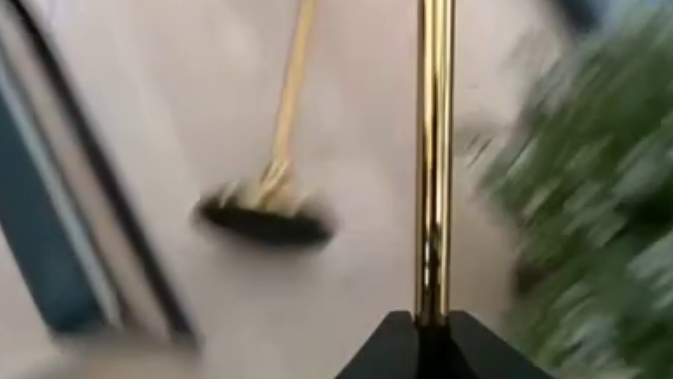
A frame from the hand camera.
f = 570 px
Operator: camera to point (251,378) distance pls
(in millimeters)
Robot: 276 mm
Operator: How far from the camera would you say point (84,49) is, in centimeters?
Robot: 32.5 cm
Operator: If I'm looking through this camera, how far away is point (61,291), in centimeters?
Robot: 11.0 cm
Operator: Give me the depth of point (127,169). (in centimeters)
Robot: 30.5 cm
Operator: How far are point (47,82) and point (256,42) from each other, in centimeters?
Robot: 11.4 cm
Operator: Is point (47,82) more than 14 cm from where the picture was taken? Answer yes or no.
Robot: yes
